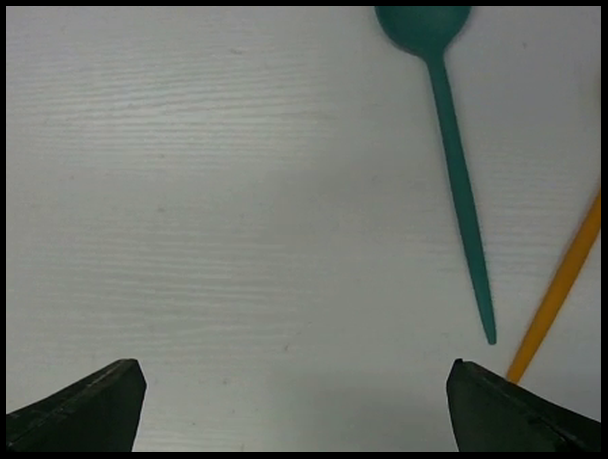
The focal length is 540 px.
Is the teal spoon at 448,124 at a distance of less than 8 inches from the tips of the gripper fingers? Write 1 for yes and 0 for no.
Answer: 1
